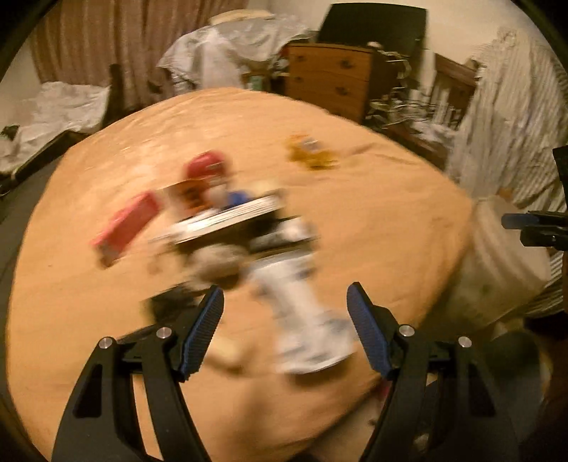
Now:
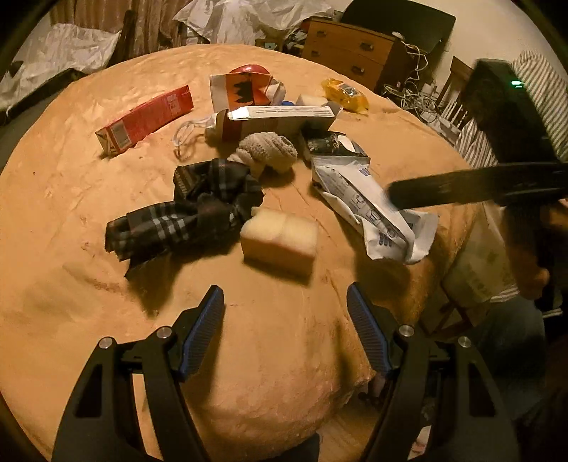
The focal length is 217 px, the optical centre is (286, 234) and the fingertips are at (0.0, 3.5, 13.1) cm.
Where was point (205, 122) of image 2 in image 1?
[167, 235]
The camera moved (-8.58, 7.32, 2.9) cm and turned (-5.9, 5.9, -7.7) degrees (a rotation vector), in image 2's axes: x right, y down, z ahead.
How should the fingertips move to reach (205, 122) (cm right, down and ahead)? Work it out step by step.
Match in image 1: (167, 235)
Lens distortion: too large to triangulate
Estimated depth ≈ 19.8 cm
Right of the camera ≈ -8.6 cm
Down from the camera ≈ -11.9 cm
From the fingertips = (right, down, depth) - fingertips = (-8.6, -11.9, 19.8) - (0.0, 3.5, 13.1) = (-8.6, -15.4, 6.7) cm
Would closing now pinch that exact spot? no
